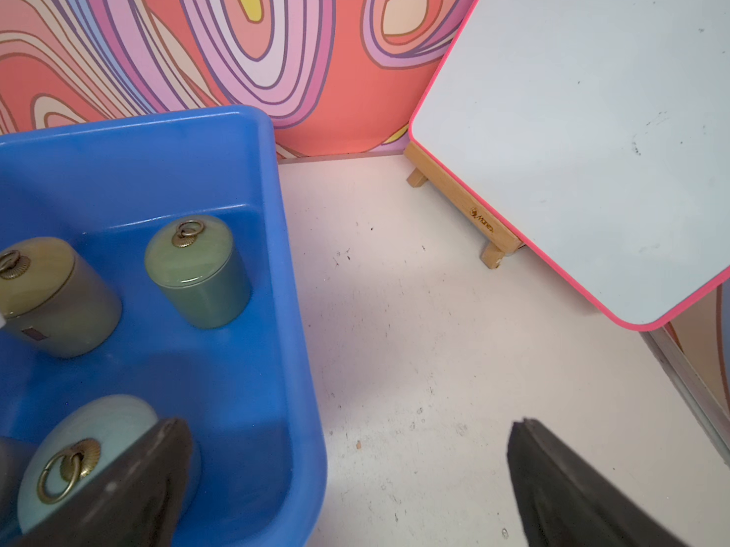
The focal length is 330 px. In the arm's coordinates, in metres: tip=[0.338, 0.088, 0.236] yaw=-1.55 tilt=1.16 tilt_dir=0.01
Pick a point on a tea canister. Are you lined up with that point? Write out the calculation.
Tea canister: pixel (59, 306)
Where the gripper would land if lowered vertically: (353, 510)
Error right in the picture ~ -0.264 m
Error up in the picture ~ 0.132 m
Picture right, in the arm's axes = (cos(yaw), sin(yaw)) = (cos(-1.55), sin(-1.55)) = (0.021, -1.000)
Picture up, in the arm's axes = (-sin(yaw), cos(yaw)) = (1.000, 0.021)
Move = error right * picture right + error up * picture up = -0.264 * (0.021, -1.000) + 0.132 * (1.000, 0.021) = (0.126, 0.267) m
Target = tip + move = (0.338, 0.088) + (0.126, 0.267) = (0.464, 0.355) m
Length of the move = sqrt(0.126**2 + 0.267**2) = 0.295 m
Lined up (within 0.02 m)? 0.295 >= 0.02, so no
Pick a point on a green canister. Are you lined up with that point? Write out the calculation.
Green canister: pixel (194, 261)
Where the gripper would land if lowered vertically: (353, 510)
Error right in the picture ~ -0.145 m
Error up in the picture ~ 0.163 m
Picture right, in the arm's axes = (cos(yaw), sin(yaw)) = (cos(-1.55), sin(-1.55)) = (0.021, -1.000)
Picture up, in the arm's axes = (-sin(yaw), cos(yaw)) = (1.000, 0.021)
Move = error right * picture right + error up * picture up = -0.145 * (0.021, -1.000) + 0.163 * (1.000, 0.021) = (0.160, 0.148) m
Target = tip + move = (0.338, 0.088) + (0.160, 0.148) = (0.498, 0.236) m
Length of the move = sqrt(0.160**2 + 0.148**2) = 0.218 m
Lined up (within 0.02 m)? 0.218 >= 0.02, so no
